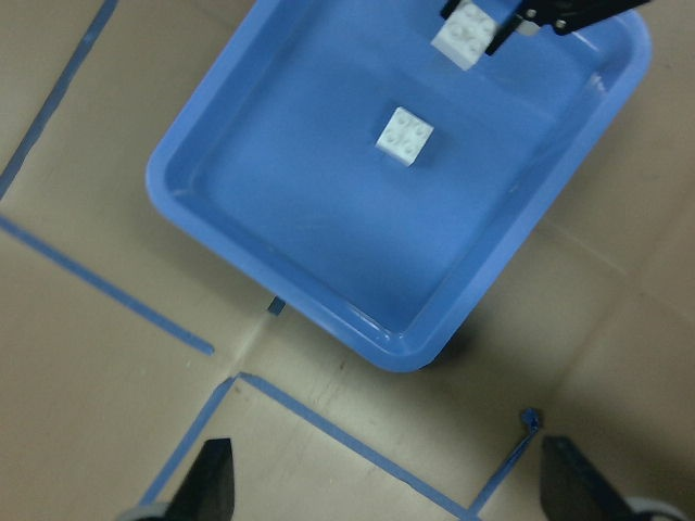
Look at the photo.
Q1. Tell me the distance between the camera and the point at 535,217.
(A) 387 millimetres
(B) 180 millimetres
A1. A

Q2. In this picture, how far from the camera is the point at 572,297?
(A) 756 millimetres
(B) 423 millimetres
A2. B

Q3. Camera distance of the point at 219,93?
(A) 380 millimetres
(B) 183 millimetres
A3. A

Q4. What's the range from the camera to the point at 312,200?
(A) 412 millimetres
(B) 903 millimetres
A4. A

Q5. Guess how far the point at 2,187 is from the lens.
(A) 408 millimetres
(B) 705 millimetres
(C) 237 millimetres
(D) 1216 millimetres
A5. A

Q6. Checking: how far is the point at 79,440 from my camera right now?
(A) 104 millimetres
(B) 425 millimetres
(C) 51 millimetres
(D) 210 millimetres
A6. B

